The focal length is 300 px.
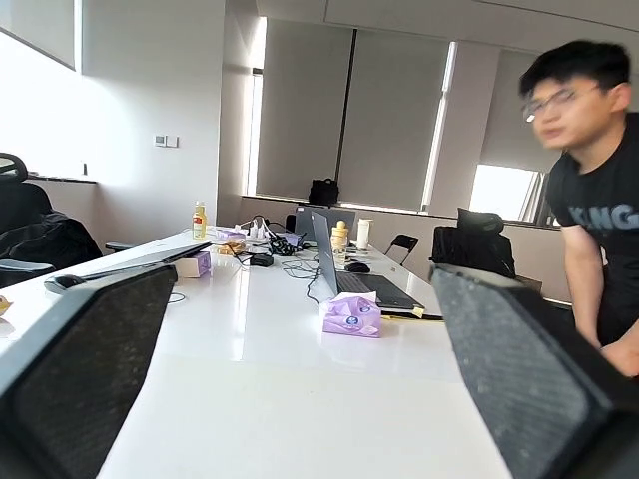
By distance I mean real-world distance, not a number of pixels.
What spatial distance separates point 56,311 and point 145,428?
348 mm

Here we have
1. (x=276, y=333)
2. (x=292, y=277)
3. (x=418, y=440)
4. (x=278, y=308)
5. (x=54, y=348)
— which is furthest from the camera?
(x=292, y=277)

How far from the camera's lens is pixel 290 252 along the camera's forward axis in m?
1.30

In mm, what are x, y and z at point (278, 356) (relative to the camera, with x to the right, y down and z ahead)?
(-54, 168, 510)

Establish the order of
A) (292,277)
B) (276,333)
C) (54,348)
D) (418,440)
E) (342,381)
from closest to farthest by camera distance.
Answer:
(54,348) → (418,440) → (342,381) → (276,333) → (292,277)

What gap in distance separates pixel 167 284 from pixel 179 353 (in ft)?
1.48

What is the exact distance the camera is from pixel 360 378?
47.1 centimetres

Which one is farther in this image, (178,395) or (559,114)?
(559,114)

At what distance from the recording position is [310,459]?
12.49 inches

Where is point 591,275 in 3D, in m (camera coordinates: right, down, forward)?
(0.805, 0.054, 0.864)

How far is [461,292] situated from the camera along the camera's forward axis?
0.268 ft

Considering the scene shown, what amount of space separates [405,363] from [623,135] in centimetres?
74.2

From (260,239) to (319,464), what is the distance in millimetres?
1241

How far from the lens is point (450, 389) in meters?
0.47

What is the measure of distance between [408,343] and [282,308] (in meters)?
0.30

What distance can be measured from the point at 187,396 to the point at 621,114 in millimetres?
1034

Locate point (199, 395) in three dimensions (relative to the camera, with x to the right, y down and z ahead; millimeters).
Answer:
(-144, 180, 395)

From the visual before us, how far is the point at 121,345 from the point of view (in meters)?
0.07

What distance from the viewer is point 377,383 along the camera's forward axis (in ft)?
1.52

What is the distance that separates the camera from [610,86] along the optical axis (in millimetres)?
651

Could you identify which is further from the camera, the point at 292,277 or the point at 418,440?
the point at 292,277

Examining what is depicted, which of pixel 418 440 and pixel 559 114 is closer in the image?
pixel 418 440

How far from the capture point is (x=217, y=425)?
350 millimetres
